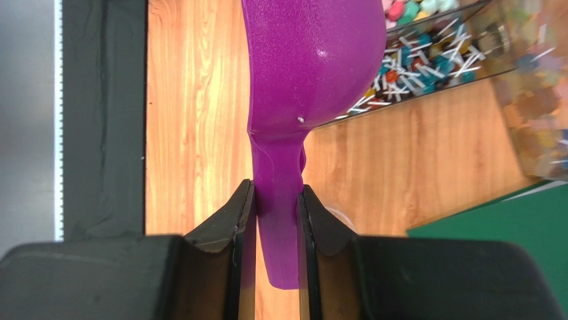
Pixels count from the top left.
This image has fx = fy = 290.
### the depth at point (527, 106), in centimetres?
34.4 centimetres

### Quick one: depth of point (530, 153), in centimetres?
34.2 centimetres

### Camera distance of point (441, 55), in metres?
0.347 metres

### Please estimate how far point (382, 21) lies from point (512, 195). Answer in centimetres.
38.8 centimetres

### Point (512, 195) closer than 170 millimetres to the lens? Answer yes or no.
No

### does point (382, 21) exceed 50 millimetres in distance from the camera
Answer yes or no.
Yes

